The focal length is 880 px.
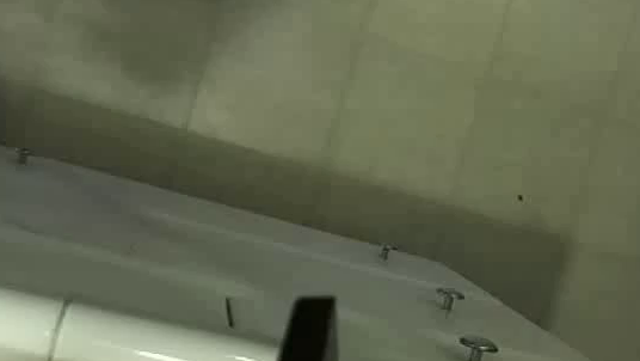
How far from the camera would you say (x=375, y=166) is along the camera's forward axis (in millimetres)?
1473

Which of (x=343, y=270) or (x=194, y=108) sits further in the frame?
(x=194, y=108)

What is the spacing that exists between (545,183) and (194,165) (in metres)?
0.604

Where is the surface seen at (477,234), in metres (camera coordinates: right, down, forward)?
(0.276, 0.095, 1.510)

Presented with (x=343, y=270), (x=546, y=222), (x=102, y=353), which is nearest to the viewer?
(x=102, y=353)

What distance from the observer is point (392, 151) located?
1.474 meters

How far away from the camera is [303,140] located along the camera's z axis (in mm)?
1452

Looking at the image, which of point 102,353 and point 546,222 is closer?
point 102,353

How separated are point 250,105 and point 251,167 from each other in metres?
0.100

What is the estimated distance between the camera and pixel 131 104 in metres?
1.408

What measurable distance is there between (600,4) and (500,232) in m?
0.434

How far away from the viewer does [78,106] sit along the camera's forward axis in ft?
4.582

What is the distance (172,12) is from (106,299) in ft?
3.035

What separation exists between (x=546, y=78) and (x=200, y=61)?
58.6cm

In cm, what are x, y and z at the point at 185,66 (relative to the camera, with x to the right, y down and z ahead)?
(-20.7, -17.8, 141.5)

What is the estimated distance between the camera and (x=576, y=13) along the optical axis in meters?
1.497

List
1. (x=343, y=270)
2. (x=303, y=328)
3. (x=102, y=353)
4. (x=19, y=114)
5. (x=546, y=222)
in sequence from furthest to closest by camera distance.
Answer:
(x=546, y=222) > (x=19, y=114) > (x=343, y=270) > (x=102, y=353) > (x=303, y=328)

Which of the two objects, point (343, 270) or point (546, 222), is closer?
point (343, 270)

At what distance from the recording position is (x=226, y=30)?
1.417 metres

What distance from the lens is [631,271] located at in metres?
1.558

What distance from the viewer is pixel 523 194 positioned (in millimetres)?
1515

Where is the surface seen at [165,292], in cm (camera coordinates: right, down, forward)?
(-10.4, 7.7, 60.9)

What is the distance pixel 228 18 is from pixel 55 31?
0.258m
